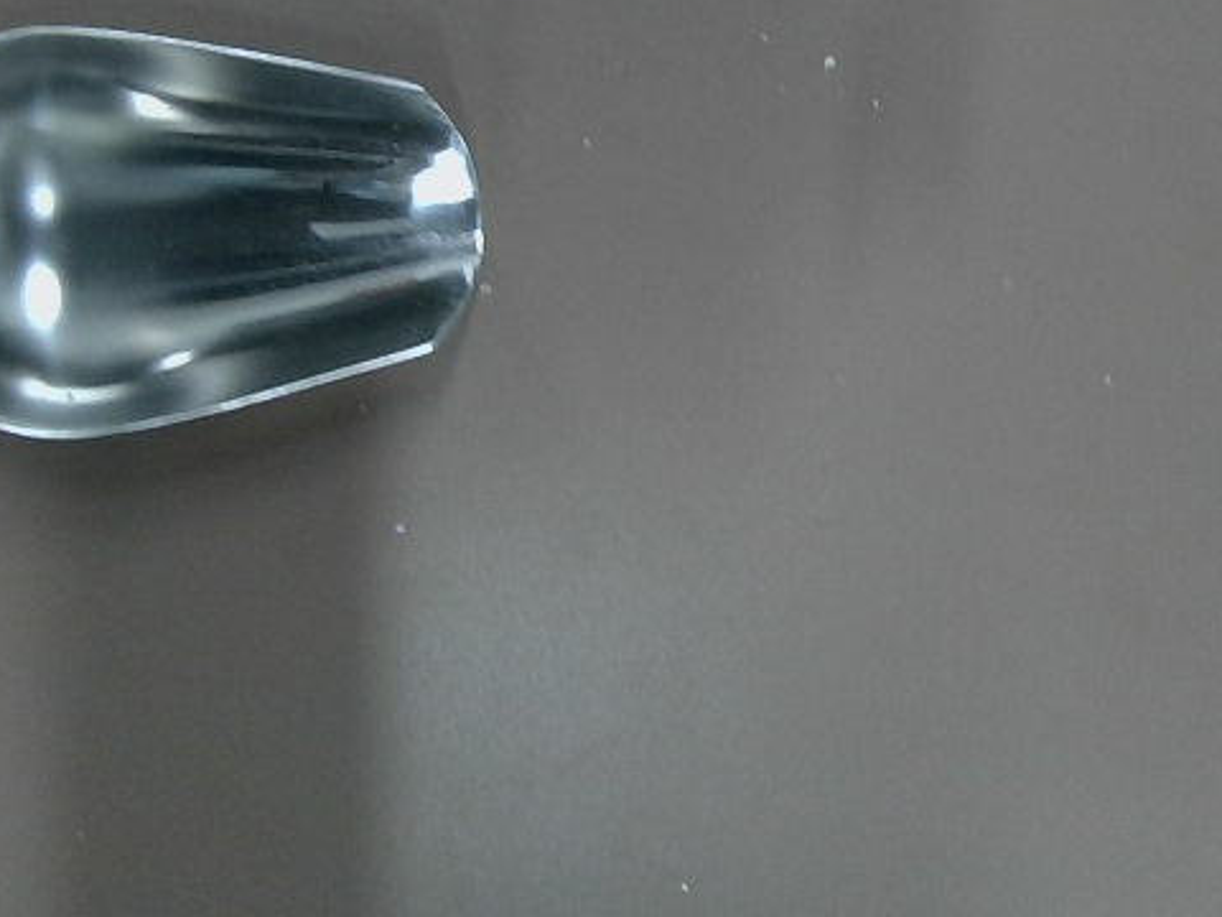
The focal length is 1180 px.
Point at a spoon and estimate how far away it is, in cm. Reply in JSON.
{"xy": [98, 230], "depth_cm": 30.4}
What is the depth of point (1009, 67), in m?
0.333
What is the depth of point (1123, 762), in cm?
35.1
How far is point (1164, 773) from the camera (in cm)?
35.2
